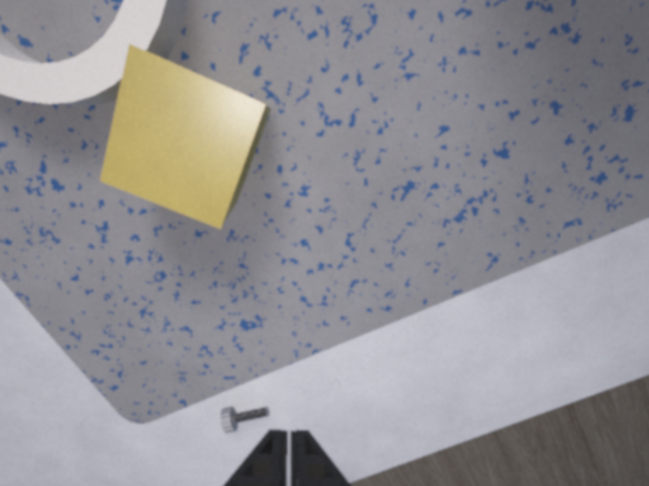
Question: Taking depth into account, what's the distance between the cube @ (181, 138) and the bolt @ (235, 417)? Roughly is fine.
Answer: Approx. 160 millimetres.

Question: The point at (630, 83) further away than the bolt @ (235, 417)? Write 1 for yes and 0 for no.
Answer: 0

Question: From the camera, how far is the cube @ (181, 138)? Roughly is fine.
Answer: Approx. 119 millimetres.

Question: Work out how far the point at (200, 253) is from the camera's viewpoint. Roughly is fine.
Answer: Approx. 177 millimetres.

